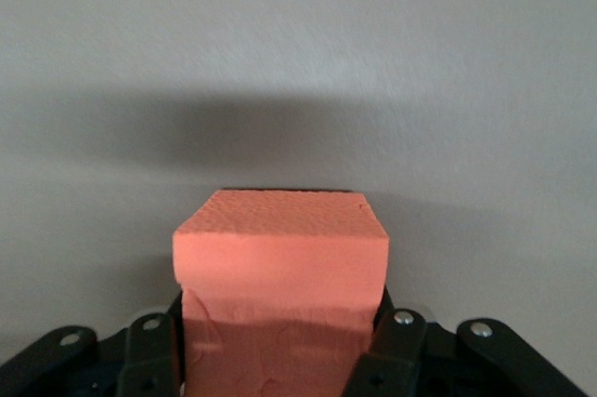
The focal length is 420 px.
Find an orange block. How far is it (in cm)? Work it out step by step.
Pixel: (282, 268)
Edges: (183, 294), (380, 294)
Size in pixels = 380 - 183 = 197 px
True size ≈ 5.4 cm
Depth = focal length · true size / size in pixels = 420 · 5.4 / 197 = 11.5 cm
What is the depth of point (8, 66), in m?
0.160
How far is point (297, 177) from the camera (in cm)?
16.9
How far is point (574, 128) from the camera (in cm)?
17.0
